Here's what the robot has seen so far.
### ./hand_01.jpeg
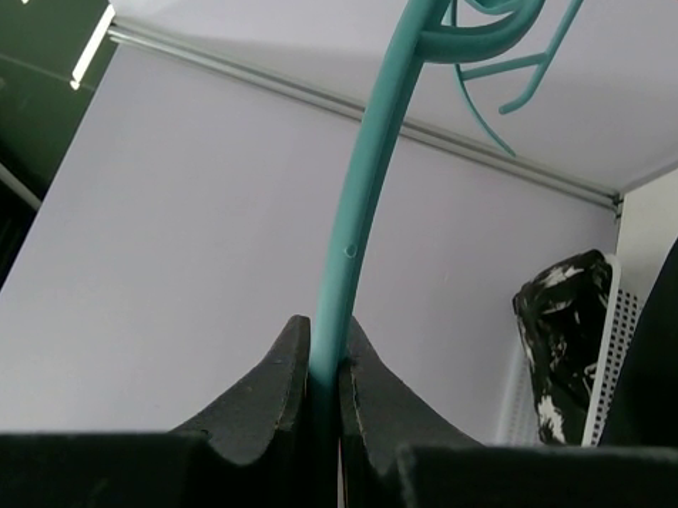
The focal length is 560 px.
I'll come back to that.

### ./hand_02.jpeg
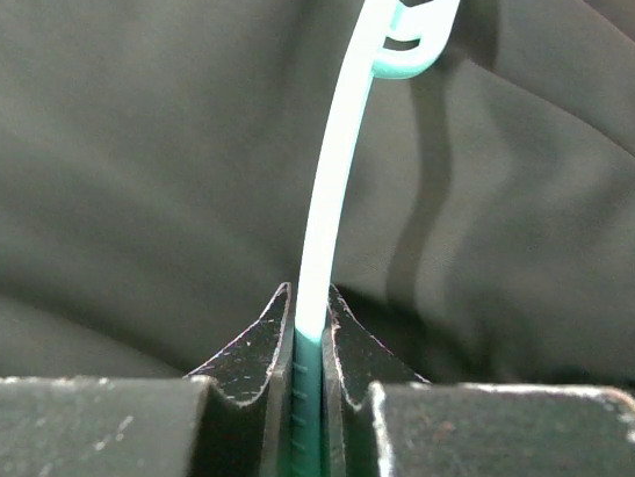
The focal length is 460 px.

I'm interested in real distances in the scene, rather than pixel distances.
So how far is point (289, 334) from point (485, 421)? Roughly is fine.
7 cm
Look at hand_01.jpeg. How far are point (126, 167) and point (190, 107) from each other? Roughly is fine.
15 cm
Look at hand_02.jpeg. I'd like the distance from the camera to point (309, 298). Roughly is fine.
11 cm
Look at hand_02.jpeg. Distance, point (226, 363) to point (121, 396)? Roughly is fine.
5 cm
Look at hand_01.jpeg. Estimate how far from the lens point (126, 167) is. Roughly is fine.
92 cm
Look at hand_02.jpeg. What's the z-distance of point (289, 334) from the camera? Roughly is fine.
10 cm
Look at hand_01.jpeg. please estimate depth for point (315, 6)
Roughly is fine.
78 cm
